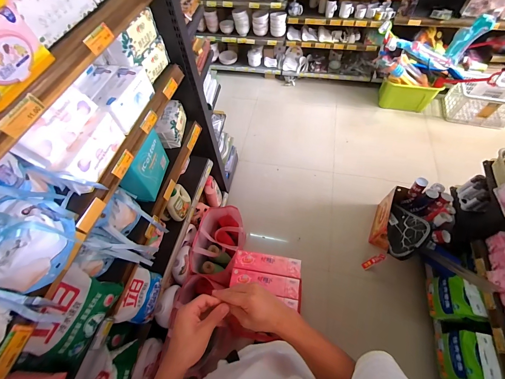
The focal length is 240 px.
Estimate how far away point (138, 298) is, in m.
0.91
